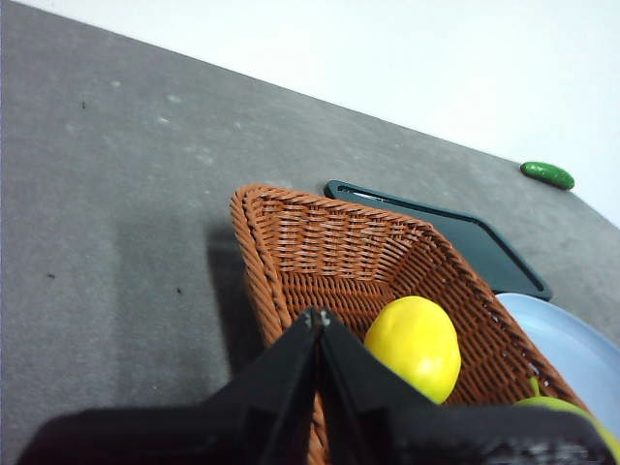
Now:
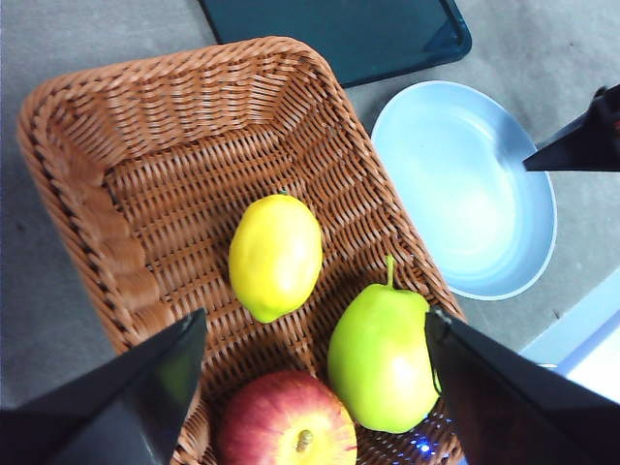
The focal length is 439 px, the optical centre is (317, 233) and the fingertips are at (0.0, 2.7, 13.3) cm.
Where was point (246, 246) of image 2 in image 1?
[391, 321]
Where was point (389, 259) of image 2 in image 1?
[534, 381]
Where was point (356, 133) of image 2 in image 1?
[478, 281]
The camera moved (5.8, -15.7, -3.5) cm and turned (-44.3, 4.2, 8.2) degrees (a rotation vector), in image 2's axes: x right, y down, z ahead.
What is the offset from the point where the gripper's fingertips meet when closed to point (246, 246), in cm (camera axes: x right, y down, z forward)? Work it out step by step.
In image 1: (391, 321)
Lens distortion: small
Without the rotation = (391, 321) rotated by (44.3, -4.2, -8.2) degrees = (352, -62)
Shift in y = -62 - 246 = -308 px
Pixels from centre = -62 - 233 = -295 px
Depth = (focal length * move down - pixels from centre * move ahead) / shift = (439 * (-15.7) - (-295) * (-3.5)) / (-308) = (-6892.3 - 1032.5) / (-308) = -7924.8 / (-308) = 25.7 cm
Right of the camera = (x - centre x) * depth / focal length = (246 - 317) * 25.7 / 439 = -4.2 cm
Down from the camera = (y - centre y) * depth / focal length = (246 - 233) * 25.7 / 439 = 0.8 cm
Offset = (right, down, depth) - fingertips = (-4.2, 0.8, 25.7) - (0.0, 2.7, 13.3) = (-4.2, -1.9, 12.4) cm
Would the fingertips close on that exact spot? no
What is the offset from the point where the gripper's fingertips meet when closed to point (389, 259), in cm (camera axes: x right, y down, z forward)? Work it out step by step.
In image 1: (534, 381)
Lens distortion: small
Without the rotation = (534, 381) rotated by (44.3, -4.2, -8.2) degrees = (502, -10)
Shift in y = -10 - 259 = -269 px
Pixels from centre = -10 - 233 = -243 px
Depth = (focal length * move down - pixels from centre * move ahead) / shift = (439 * (-15.7) - (-243) * (-3.5)) / (-269) = (-6892.3 - 850.5) / (-269) = -7742.8 / (-269) = 28.8 cm
Right of the camera = (x - centre x) * depth / focal length = (389 - 317) * 28.8 / 439 = 4.7 cm
Down from the camera = (y - centre y) * depth / focal length = (259 - 233) * 28.8 / 439 = 1.7 cm
Offset = (right, down, depth) - fingertips = (4.7, 1.7, 28.8) - (0.0, 2.7, 13.3) = (4.7, -1.0, 15.5) cm
Would the fingertips close on that exact spot? no
